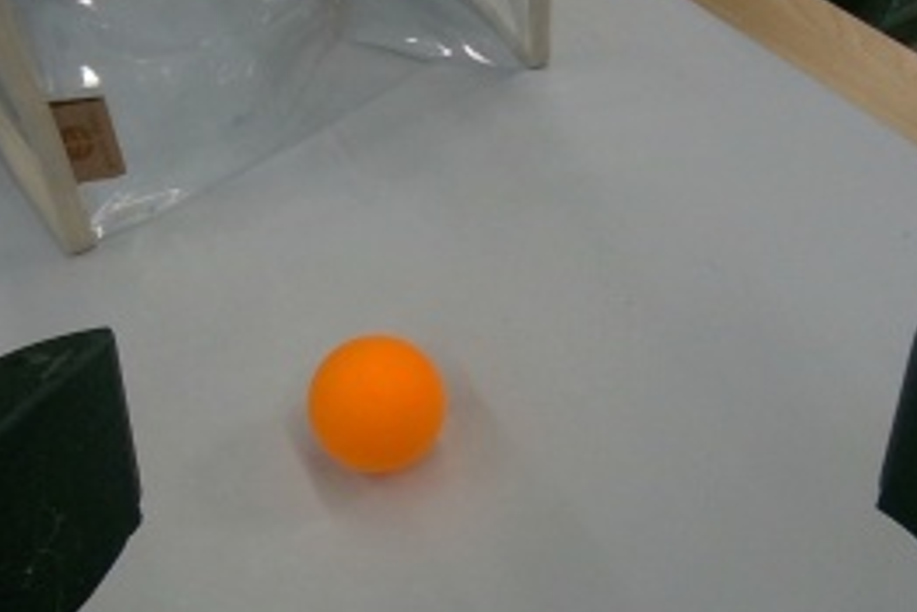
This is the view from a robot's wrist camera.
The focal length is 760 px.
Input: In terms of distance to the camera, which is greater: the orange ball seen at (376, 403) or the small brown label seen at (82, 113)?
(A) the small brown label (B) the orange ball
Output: (A)
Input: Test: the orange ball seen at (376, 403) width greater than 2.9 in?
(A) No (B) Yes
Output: (A)
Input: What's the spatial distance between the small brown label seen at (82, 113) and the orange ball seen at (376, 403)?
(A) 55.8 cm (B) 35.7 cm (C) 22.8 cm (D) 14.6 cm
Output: (D)
